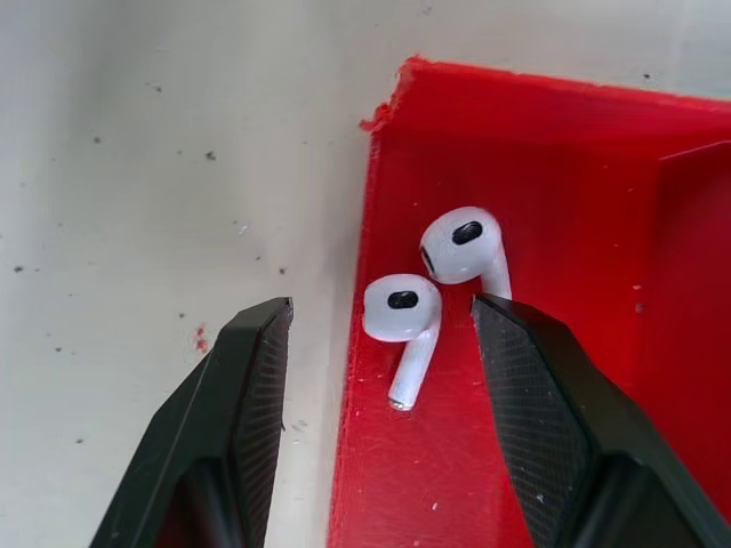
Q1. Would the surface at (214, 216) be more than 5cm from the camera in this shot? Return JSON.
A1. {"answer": true}

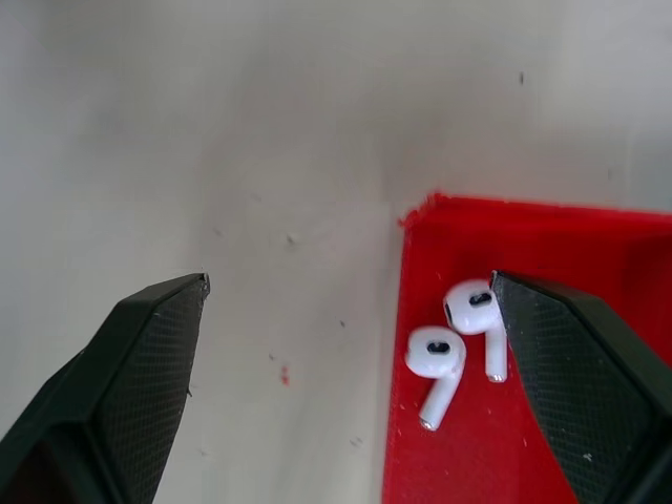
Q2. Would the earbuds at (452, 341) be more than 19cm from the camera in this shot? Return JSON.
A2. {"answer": false}

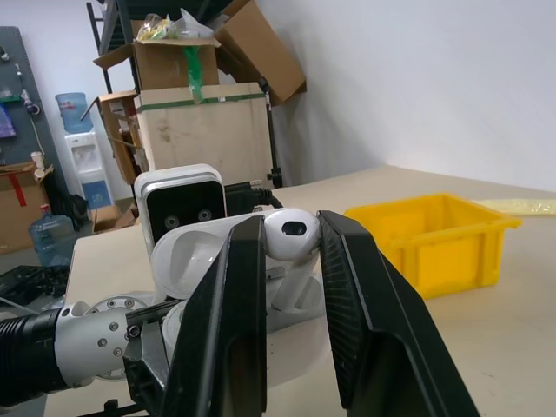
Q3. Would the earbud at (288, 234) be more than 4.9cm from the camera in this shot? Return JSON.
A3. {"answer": true}

